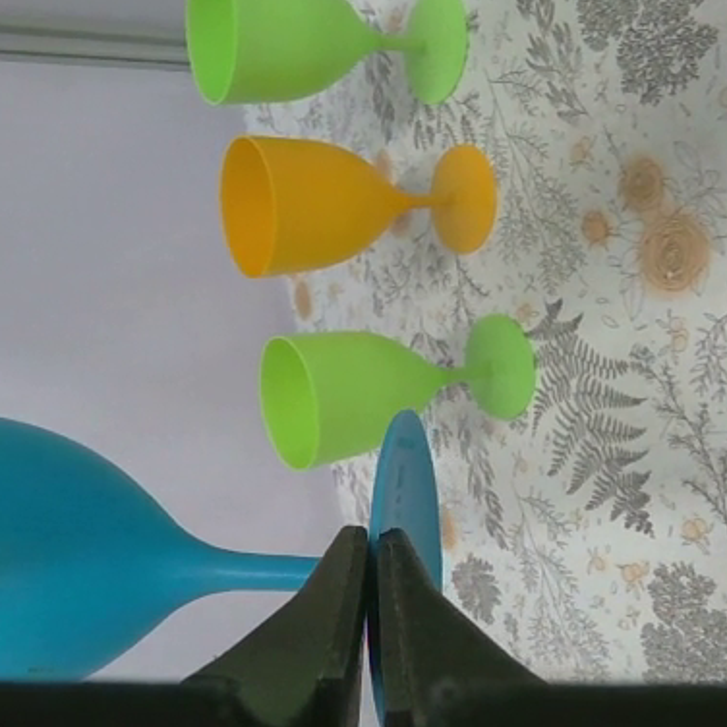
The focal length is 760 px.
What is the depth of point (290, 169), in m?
0.424
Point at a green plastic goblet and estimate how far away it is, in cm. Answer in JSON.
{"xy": [275, 35], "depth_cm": 43.0}
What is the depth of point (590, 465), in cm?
48.0
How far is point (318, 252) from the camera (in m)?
0.454
